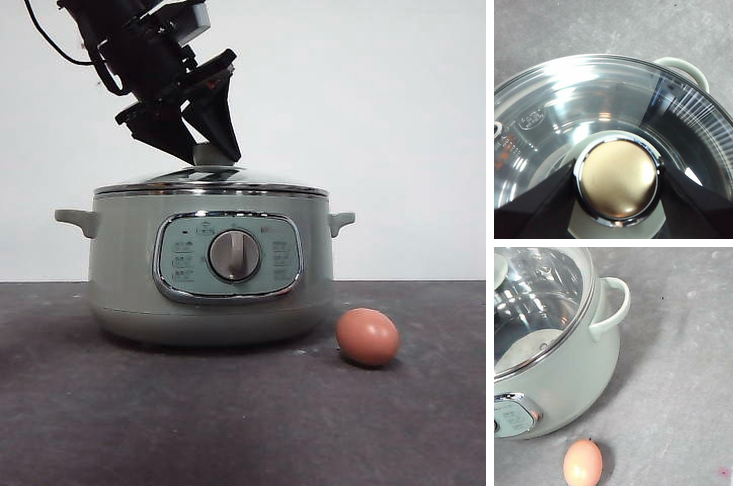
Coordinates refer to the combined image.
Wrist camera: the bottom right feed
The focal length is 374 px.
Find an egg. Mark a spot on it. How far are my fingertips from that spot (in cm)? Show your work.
Where the fingertips would meet: pixel (611, 478), depth ≈ 13.4 cm
Egg: pixel (582, 464), depth ≈ 39.8 cm
Ahead = object depth - fingertip depth = 39.8 - 13.4 = 26.4 cm
Right of the fingertips ≈ -3.1 cm
Down from the fingertips ≈ 3.7 cm
Total distance = √(ahead² + right² + down²) = √(26.4² + (-3.1)² + 3.7²) = 26.8 cm
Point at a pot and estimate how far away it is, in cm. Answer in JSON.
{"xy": [581, 374], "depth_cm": 40.2}
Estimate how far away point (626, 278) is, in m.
0.576
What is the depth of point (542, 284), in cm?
47.1
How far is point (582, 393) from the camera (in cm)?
42.0
